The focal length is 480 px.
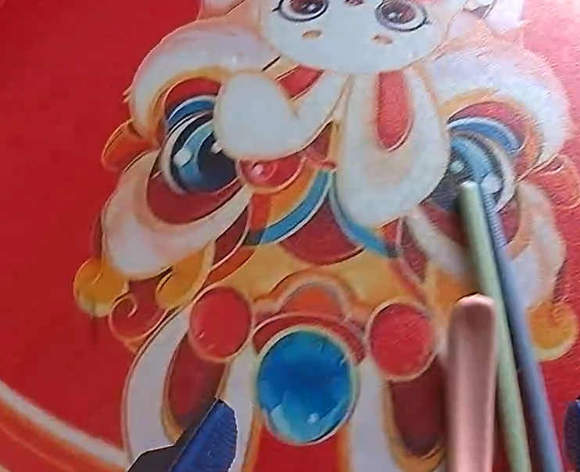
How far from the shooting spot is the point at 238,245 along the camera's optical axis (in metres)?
0.185

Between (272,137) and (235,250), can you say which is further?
(272,137)

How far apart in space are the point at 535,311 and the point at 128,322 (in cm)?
15.4

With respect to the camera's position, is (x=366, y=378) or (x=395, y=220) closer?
(x=366, y=378)

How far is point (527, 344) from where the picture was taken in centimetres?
15.1

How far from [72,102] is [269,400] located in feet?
0.598

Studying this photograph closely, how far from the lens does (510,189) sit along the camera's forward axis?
183 mm

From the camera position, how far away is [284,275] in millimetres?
177

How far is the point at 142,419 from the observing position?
160mm

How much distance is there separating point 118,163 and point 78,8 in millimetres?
147

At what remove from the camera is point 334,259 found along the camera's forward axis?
178 mm

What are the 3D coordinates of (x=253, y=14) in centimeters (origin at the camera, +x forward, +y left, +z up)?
(24.4, 2.4, 12.0)

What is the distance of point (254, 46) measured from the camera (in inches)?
9.14

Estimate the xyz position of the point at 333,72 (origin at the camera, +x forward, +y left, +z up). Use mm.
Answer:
(219, -18, 77)

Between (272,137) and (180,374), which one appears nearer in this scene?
(180,374)

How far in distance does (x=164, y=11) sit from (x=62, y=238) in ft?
0.471

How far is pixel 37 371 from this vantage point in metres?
0.172

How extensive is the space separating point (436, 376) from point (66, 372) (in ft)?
0.461

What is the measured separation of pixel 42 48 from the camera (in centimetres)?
25.8

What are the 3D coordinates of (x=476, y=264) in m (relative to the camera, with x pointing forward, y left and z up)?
(0.168, -0.068, -0.010)

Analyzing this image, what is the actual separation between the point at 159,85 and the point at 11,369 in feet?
0.481

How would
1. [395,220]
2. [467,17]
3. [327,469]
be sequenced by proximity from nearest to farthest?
[327,469] < [395,220] < [467,17]

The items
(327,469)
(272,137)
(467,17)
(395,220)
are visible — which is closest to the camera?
(327,469)
